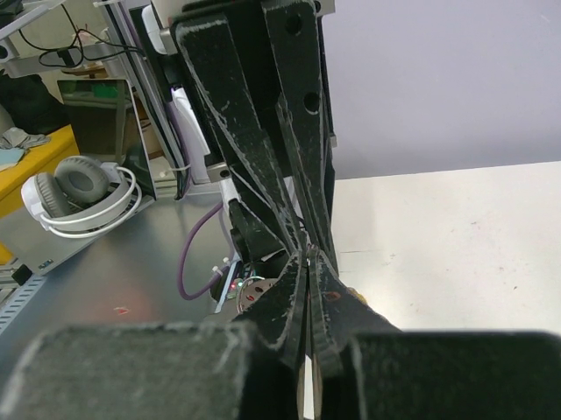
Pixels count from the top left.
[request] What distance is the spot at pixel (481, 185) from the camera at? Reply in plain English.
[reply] It's about 62.4 centimeters away.
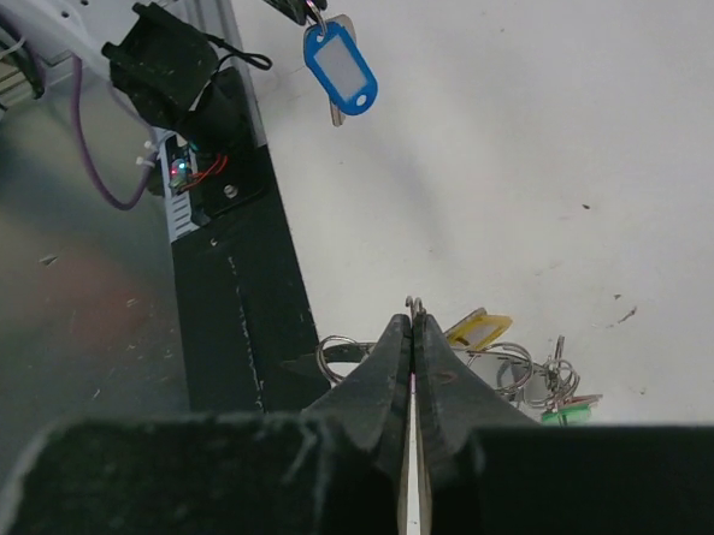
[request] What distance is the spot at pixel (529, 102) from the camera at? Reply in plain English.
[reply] It's about 46.3 centimeters away.
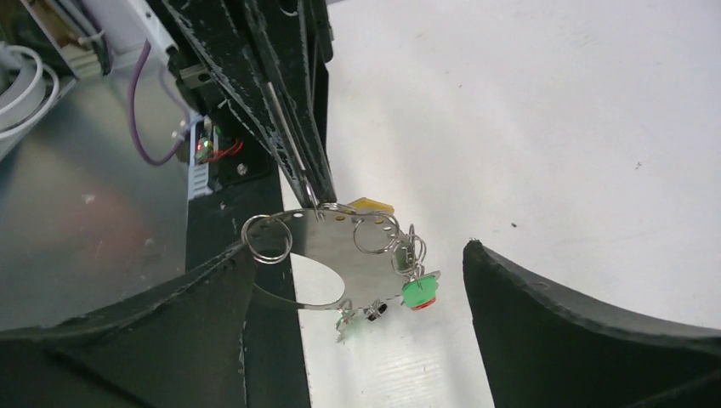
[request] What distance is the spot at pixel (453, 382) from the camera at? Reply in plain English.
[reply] It's about 32.8 centimeters away.
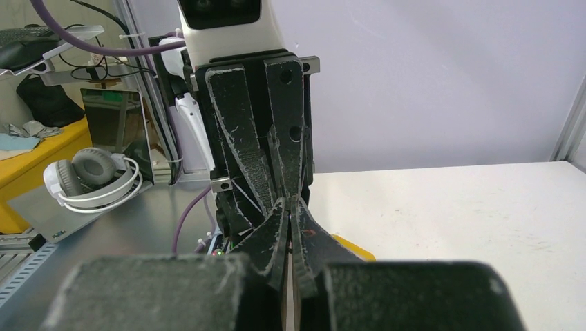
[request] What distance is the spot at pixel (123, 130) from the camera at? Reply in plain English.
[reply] It's about 80.1 centimeters away.
